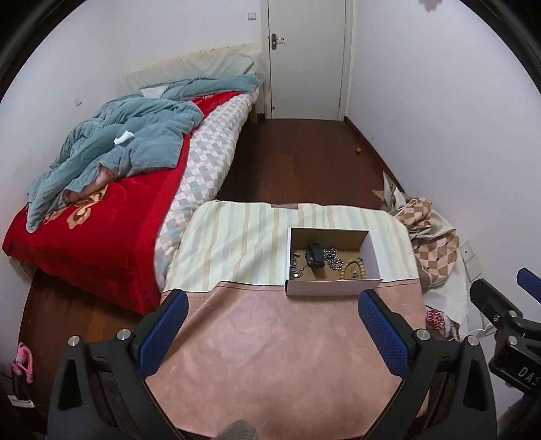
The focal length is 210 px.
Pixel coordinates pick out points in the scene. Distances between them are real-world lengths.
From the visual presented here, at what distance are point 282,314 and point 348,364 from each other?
0.16m

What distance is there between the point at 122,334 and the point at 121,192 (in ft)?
2.24

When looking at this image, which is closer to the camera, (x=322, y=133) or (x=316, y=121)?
(x=322, y=133)

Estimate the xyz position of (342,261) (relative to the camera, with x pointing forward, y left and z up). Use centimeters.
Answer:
(44.4, -15.7, -7.2)

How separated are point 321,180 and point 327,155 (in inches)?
15.16

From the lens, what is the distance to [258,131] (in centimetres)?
195.2

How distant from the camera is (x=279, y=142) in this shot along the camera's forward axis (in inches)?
69.67

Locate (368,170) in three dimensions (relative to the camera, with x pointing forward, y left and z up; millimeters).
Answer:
(1487, -771, 470)

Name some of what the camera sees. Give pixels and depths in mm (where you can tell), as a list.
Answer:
- bed (101, 220): 463 mm
- black watch (314, 255): 400 mm
- closed door (306, 57): 1596 mm
- wooden bead bracelet (351, 267)
- table (271, 355): 322 mm
- striped cloth (237, 237): 490 mm

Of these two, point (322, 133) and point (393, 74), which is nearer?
point (393, 74)

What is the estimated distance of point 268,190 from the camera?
1326 mm

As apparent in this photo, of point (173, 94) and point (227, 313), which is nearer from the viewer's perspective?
point (227, 313)

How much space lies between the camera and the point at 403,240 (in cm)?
46.8

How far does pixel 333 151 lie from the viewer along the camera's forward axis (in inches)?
65.47

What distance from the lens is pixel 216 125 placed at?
0.91m

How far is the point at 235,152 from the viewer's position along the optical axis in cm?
167.5

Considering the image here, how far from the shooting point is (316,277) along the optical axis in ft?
1.39

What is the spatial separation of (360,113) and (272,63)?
3.490 feet
